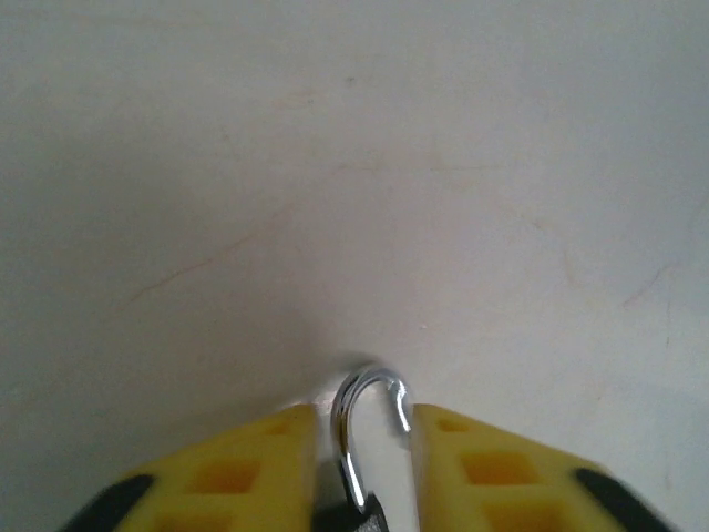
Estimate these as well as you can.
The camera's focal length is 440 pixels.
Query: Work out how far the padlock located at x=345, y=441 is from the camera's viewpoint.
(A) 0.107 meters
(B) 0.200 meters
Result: (A) 0.107 meters
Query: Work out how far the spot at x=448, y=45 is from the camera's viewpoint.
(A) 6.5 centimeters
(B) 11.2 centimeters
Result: (B) 11.2 centimeters
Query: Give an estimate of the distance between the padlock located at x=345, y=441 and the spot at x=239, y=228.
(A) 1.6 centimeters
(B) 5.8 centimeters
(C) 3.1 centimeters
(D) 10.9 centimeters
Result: (B) 5.8 centimeters
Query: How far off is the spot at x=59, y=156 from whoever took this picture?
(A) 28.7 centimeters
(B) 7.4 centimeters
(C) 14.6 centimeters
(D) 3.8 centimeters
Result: (B) 7.4 centimeters
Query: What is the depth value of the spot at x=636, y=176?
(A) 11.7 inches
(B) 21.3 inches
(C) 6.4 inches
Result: (C) 6.4 inches
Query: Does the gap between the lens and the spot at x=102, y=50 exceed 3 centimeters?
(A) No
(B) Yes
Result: (B) Yes
